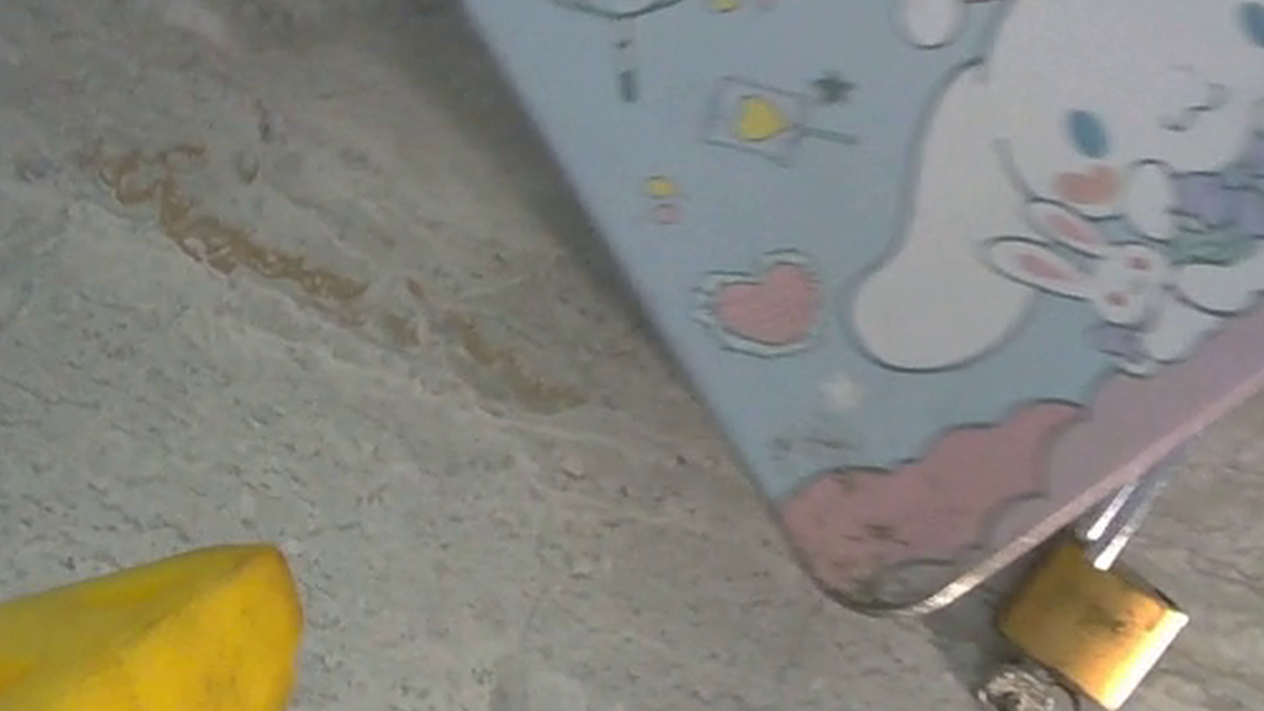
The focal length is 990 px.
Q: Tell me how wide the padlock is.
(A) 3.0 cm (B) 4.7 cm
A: A
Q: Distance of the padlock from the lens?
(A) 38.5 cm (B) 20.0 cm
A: B
